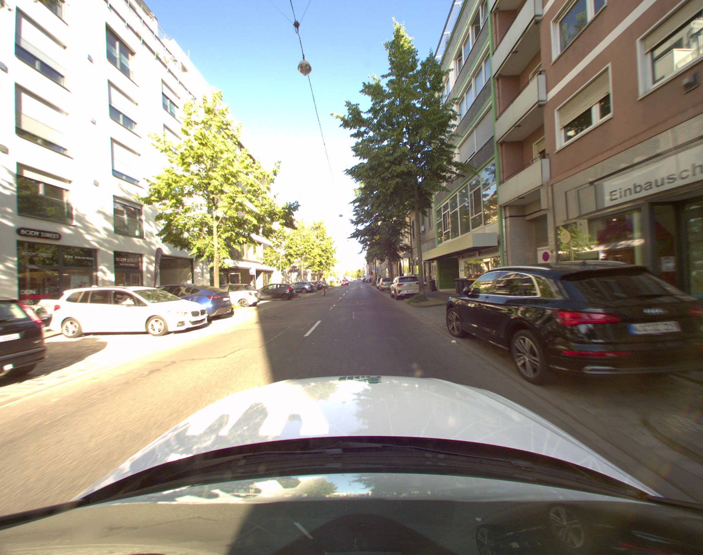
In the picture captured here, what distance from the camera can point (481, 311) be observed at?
193 inches

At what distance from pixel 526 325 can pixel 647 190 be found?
5.18 metres

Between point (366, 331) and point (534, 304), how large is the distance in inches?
178

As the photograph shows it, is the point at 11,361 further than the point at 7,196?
No

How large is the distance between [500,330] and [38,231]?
1627cm

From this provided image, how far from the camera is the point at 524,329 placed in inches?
147

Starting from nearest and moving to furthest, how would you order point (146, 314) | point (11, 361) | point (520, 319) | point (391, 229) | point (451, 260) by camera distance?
1. point (520, 319)
2. point (11, 361)
3. point (146, 314)
4. point (451, 260)
5. point (391, 229)

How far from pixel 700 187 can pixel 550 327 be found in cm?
533

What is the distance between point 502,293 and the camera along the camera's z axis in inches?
172

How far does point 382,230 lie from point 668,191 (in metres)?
18.6

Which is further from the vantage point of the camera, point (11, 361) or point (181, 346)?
point (181, 346)

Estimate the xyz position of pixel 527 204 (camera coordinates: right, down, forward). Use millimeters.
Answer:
(7302, -3023, 11248)

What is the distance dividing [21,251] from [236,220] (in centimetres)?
775

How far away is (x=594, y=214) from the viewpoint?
286 inches

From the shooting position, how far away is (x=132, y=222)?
48.6 feet

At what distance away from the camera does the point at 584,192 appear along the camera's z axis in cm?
741

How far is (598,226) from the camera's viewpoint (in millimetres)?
8175

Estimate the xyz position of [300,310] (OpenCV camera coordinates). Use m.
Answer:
(-2.78, 1.71, 13.01)

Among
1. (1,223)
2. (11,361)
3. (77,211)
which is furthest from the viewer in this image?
(77,211)

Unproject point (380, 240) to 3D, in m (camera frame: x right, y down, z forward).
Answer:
(2.21, -3.26, 24.30)

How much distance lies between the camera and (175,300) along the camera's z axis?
9018 mm

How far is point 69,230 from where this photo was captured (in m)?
11.5

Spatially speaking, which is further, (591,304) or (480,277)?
(480,277)
